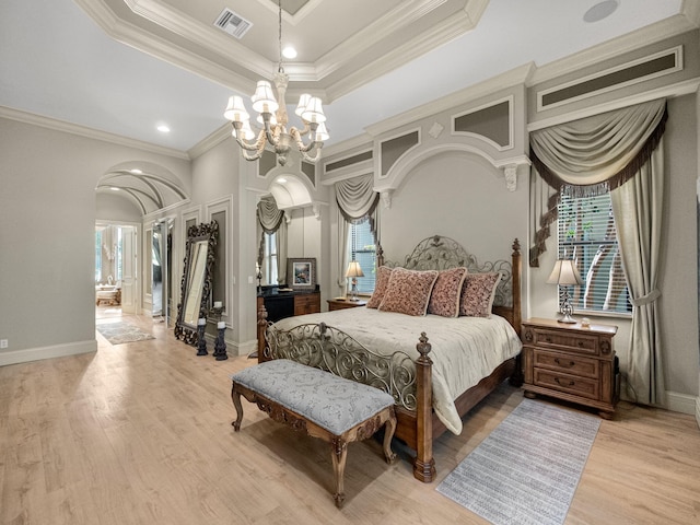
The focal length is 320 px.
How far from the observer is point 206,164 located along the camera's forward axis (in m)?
5.56

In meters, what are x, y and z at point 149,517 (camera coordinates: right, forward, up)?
(-1.10, 1.74, -1.41)

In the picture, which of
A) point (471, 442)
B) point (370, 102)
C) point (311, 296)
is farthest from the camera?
point (311, 296)

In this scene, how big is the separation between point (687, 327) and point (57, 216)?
778 centimetres

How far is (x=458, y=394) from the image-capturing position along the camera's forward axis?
2299 millimetres

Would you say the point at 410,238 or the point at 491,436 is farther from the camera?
the point at 410,238

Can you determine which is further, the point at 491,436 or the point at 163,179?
the point at 163,179

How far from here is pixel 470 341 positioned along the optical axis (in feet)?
8.61

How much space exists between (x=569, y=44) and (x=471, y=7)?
45.9 inches

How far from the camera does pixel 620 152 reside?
303cm

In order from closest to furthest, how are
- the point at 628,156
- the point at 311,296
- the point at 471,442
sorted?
the point at 471,442
the point at 628,156
the point at 311,296

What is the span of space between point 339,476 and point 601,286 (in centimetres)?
317

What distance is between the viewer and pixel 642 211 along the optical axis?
2.95 metres

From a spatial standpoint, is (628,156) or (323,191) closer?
(628,156)

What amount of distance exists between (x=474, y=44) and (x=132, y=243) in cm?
963

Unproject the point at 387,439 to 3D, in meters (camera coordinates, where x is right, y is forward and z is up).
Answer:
(0.26, 2.17, -1.21)

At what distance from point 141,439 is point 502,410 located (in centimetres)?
314

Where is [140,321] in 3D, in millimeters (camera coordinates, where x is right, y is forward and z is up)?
(-5064, 7629, -1415)

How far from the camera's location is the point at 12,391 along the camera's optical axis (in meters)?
3.45

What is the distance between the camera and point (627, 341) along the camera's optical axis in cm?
311

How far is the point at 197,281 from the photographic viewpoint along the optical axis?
563cm

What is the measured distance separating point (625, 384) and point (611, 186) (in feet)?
6.37

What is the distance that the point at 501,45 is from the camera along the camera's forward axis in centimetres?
309
